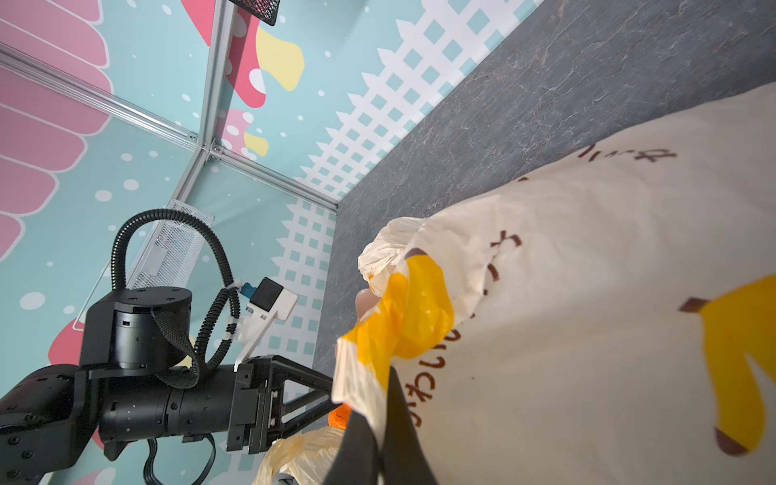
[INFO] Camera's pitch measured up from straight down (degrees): 59 degrees
